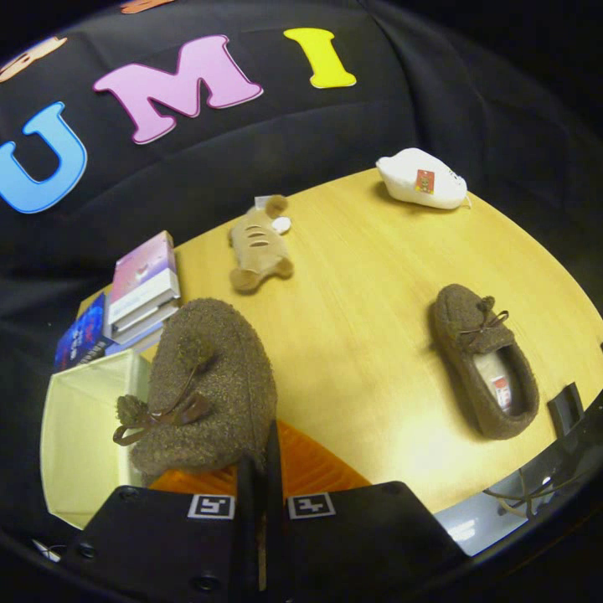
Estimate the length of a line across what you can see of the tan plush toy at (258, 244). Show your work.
Real size ≈ 10.2 cm
Edges: (232, 248), (285, 242)
Size in pixels = √((285 − 232)² + (248 − 242)²) = 53 px
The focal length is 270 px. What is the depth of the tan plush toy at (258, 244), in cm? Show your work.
Distance from the camera = focal length × real size / size in pixels = 270 × 10.2 / 53 = 52.0 cm
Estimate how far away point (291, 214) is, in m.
0.66
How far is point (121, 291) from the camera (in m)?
0.52
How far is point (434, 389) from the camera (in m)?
0.28
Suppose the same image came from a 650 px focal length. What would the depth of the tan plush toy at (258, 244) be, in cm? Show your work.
Distance from the camera = focal length × real size / size in pixels = 650 × 10.2 / 53 = 125.1 cm
